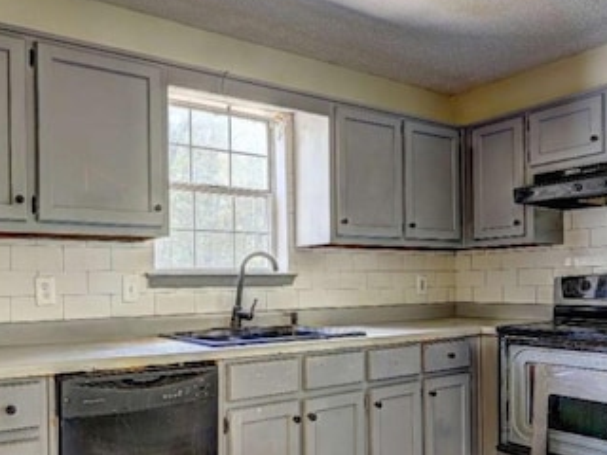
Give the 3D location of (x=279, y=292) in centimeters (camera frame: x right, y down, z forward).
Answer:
(-15, 38, 319)

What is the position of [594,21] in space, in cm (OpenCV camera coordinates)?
(141, -99, 309)

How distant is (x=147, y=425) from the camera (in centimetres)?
198

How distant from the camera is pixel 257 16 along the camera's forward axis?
110 inches

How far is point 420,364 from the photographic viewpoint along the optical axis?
117 inches

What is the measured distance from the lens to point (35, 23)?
7.82 feet

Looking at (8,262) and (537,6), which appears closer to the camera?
(8,262)

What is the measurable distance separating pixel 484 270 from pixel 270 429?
2195mm

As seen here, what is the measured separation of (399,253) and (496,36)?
1375 millimetres

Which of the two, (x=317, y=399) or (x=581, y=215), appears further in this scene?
(x=581, y=215)

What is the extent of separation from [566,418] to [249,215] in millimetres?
1921

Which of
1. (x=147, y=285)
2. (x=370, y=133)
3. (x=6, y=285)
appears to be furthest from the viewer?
(x=370, y=133)

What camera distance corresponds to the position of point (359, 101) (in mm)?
3467

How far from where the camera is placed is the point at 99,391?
188 centimetres

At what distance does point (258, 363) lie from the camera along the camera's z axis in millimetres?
2332

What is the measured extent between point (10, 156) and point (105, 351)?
2.74 feet

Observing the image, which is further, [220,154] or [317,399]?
[220,154]

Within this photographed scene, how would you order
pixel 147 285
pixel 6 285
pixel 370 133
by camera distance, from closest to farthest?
pixel 6 285 < pixel 147 285 < pixel 370 133

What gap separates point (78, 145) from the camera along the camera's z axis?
2.26 m

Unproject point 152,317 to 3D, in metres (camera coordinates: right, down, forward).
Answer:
(-0.75, 0.44, 2.66)

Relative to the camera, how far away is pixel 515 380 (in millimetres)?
3034

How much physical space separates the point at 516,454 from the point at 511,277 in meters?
1.21

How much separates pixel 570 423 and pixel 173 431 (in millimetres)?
1938
